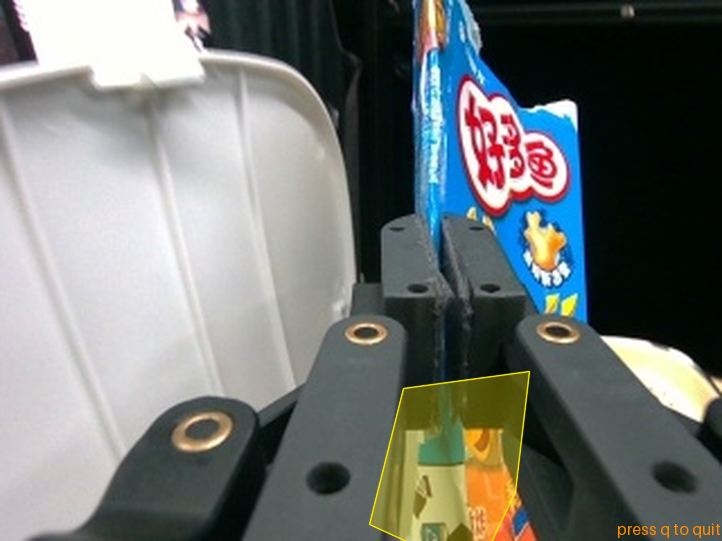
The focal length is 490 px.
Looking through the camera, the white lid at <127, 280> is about 0.12 m away.
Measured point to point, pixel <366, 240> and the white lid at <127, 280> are 1.62 m apart.
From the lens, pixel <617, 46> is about 1.01 m away.
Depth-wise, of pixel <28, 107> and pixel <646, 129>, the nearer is pixel <28, 107>.
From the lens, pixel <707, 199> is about 0.98 m away.
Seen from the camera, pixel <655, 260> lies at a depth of 1.08 m.
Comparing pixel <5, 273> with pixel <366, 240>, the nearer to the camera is pixel <5, 273>.
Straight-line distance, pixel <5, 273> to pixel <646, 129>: 1.19 m.
